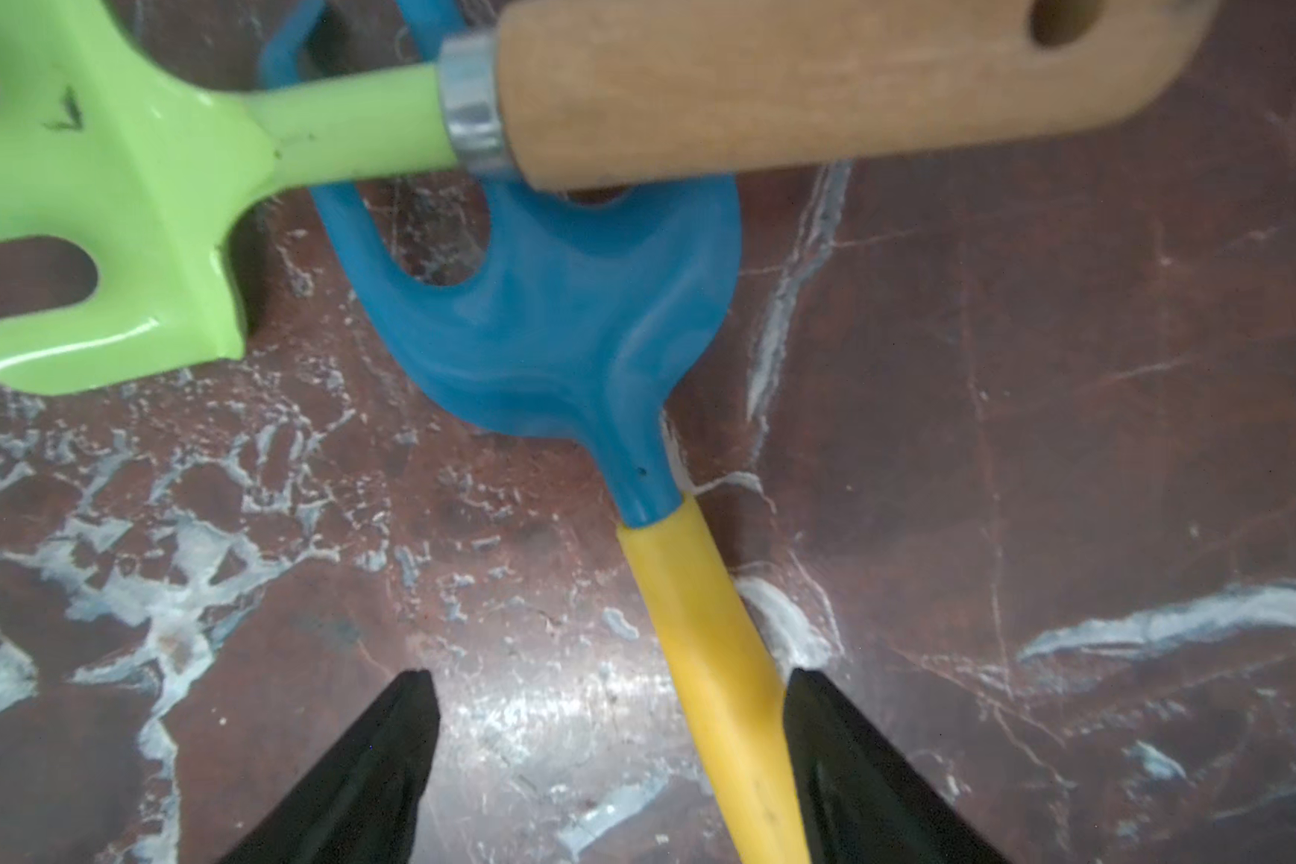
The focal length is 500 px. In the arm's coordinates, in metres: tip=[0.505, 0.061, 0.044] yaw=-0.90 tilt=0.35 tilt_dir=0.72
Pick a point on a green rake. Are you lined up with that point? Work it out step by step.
Green rake: at (98, 186)
Where the gripper would land: (611, 623)
Gap right in the picture ≈ -0.090 m
Gap up in the picture ≈ 0.085 m
Picture right, in the arm's axes = (cos(yaw), sin(yaw)) = (cos(-0.90), sin(-0.90)) = (0.622, -0.783)
Picture up, in the arm's axes = (-sin(yaw), cos(yaw)) = (0.783, 0.622)
Move = gap right × picture right + gap up × picture up = -0.090 × (0.622, -0.783) + 0.085 × (0.783, 0.622) = (0.011, 0.123) m
Target = tip + move = (0.505, 0.061) + (0.011, 0.123) = (0.516, 0.184) m
Length of the move = √(0.011² + 0.123²) = 0.123 m
Lined up (within 0.02 m)? 0.123 ≥ 0.02, so no
